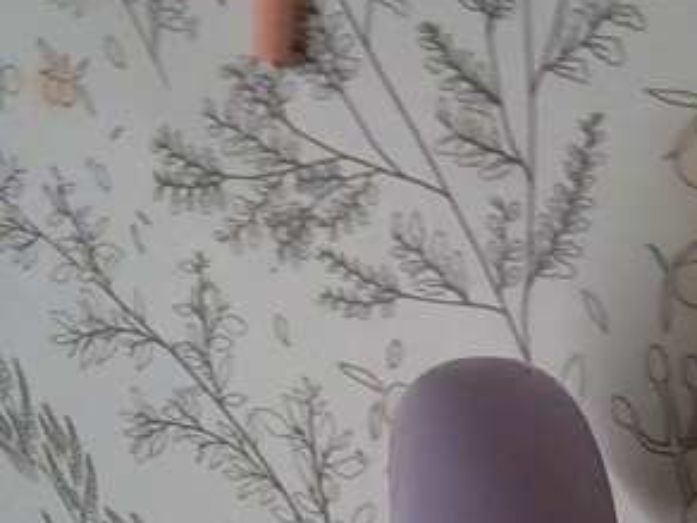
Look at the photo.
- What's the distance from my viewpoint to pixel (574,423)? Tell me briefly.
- Somewhere near 0.086 m.
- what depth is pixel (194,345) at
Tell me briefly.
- Roughly 0.184 m.
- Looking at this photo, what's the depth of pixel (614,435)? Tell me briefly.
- Depth: 0.134 m.
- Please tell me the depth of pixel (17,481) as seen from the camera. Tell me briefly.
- 0.222 m or so.
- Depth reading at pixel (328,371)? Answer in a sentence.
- I'd say 0.165 m.
